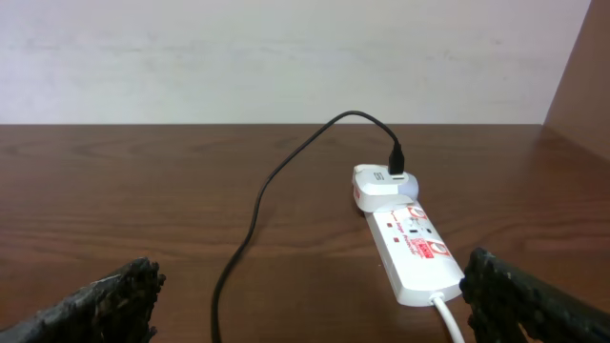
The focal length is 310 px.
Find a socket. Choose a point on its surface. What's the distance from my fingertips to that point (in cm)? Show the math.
Where the fingertips would meet: at (301, 283), depth ≈ 9.5 cm
Socket: at (410, 249), depth ≈ 29.5 cm
Ahead = object depth - fingertip depth = 29.5 - 9.5 = 20.0 cm
Right of the fingertips ≈ 10.4 cm
Down from the fingertips ≈ 4.1 cm
Total distance = √(ahead² + right² + down²) = √(20.0² + 10.4² + 4.1²) = 22.9 cm
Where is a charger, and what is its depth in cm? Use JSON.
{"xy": [285, 163], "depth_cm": 46.0}
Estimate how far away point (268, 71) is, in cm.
57.2
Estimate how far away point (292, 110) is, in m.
0.612
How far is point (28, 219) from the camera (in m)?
0.359
